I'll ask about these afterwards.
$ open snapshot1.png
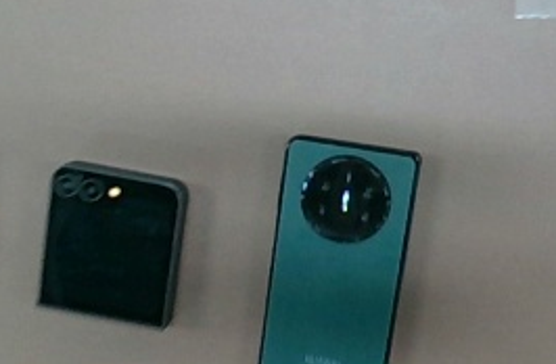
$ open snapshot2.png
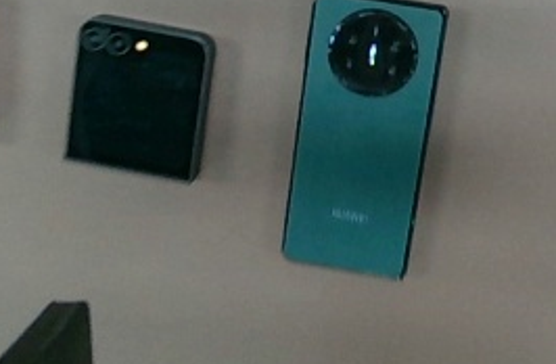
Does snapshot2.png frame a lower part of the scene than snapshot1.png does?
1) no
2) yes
2)

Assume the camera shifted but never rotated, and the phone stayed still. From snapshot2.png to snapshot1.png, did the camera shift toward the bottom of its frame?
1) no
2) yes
1)

